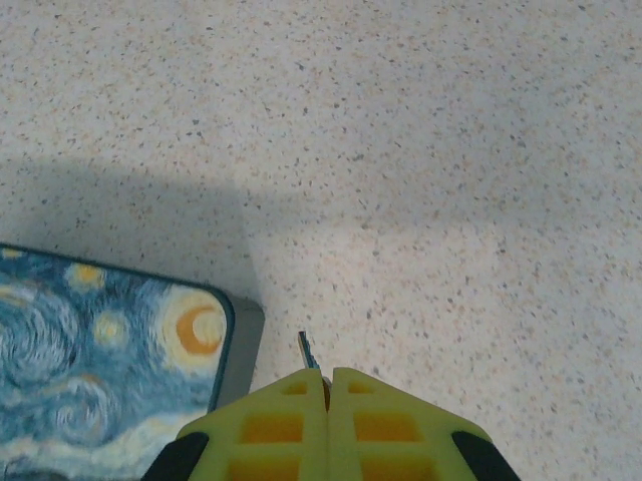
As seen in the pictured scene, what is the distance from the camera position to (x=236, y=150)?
251 millimetres

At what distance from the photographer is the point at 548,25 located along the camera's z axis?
25.7cm

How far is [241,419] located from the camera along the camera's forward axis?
2.67 inches

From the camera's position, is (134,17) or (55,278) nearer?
(55,278)

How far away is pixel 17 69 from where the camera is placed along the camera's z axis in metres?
0.269

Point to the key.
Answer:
(306, 350)

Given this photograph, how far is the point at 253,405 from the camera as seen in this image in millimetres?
73

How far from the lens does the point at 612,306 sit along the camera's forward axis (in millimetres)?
223

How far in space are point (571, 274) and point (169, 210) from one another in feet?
0.804

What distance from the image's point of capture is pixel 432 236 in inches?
9.25

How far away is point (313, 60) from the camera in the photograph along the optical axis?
0.260m

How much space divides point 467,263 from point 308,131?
0.418ft

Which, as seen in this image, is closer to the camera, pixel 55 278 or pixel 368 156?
pixel 55 278

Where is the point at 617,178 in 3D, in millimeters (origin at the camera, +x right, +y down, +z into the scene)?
(179, -40, 236)

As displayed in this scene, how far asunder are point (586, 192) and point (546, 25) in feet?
0.382

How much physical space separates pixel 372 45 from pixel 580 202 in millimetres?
165

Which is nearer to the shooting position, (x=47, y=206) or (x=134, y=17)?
(x=47, y=206)

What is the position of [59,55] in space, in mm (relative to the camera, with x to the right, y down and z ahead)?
(-182, -131, 270)
